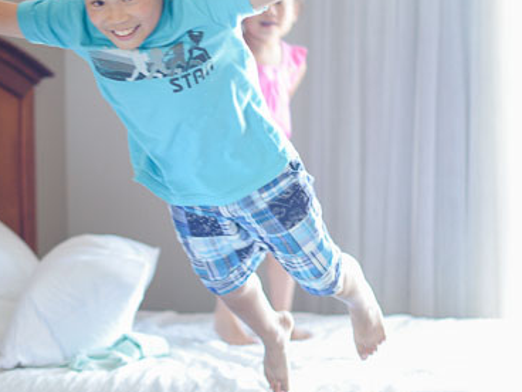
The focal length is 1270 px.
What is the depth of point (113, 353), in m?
3.734
